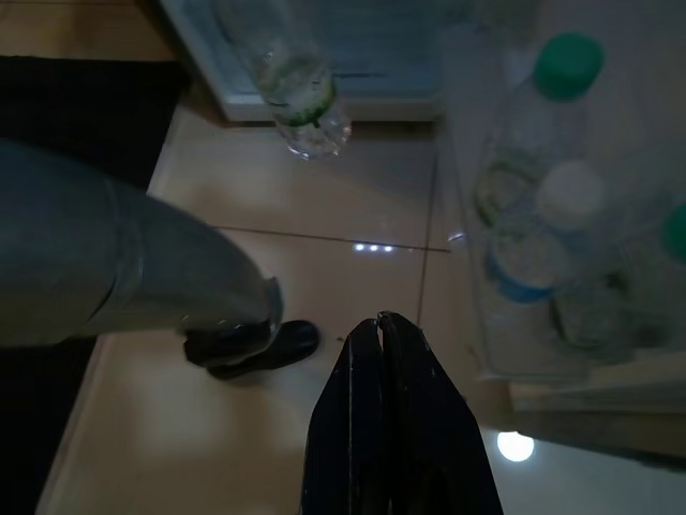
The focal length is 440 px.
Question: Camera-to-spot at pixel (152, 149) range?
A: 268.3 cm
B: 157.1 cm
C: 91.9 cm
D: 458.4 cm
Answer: C

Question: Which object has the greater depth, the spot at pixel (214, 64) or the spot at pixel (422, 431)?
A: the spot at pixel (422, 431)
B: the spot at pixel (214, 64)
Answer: B

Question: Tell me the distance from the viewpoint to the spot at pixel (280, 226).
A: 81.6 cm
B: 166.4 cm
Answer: A

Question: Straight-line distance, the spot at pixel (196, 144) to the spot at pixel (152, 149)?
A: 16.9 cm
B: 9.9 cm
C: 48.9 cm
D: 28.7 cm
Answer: B

